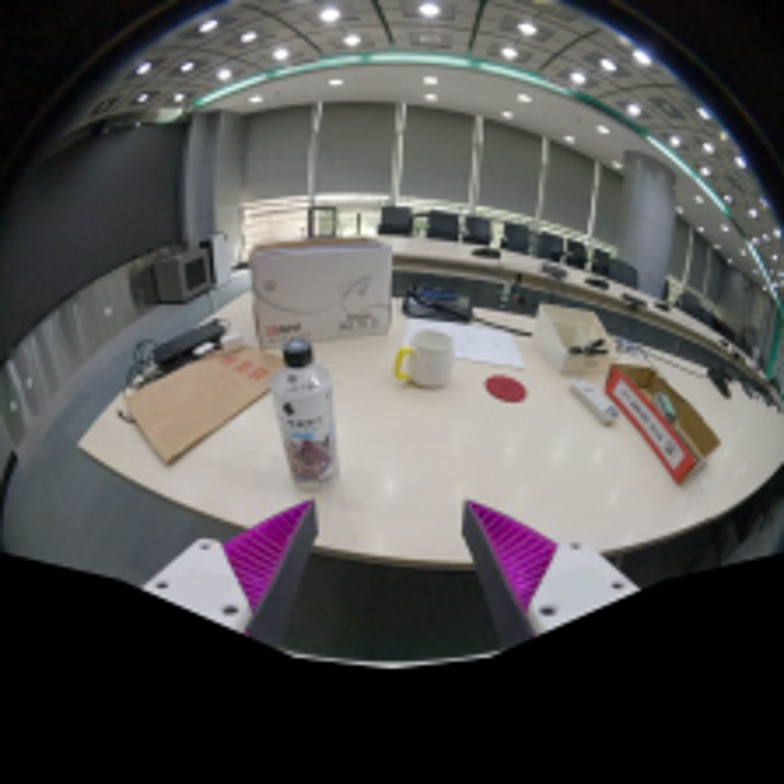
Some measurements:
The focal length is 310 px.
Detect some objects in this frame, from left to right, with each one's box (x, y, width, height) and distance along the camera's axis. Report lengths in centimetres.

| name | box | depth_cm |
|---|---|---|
| brown paper envelope | [130, 346, 154, 120] | 47.9 |
| white cardboard box | [248, 238, 144, 108] | 62.4 |
| clear plastic bottle | [273, 340, 63, 150] | 28.6 |
| black office chair | [378, 206, 35, 32] | 409.3 |
| white mug | [396, 329, 59, 59] | 53.2 |
| white paper sheet | [402, 318, 123, 53] | 75.3 |
| black office chair | [427, 210, 31, 32] | 429.6 |
| black office chair | [462, 217, 28, 28] | 441.3 |
| red round coaster | [486, 374, 42, 28] | 59.9 |
| black office chair | [500, 224, 28, 32] | 443.1 |
| beige open box | [532, 304, 84, 70] | 70.2 |
| black office chair | [536, 231, 28, 31] | 447.7 |
| black office chair | [567, 242, 21, 28] | 460.6 |
| white power strip | [570, 378, 50, 46] | 53.3 |
| black office chair | [592, 248, 17, 28] | 465.0 |
| black office chair | [609, 259, 28, 31] | 260.5 |

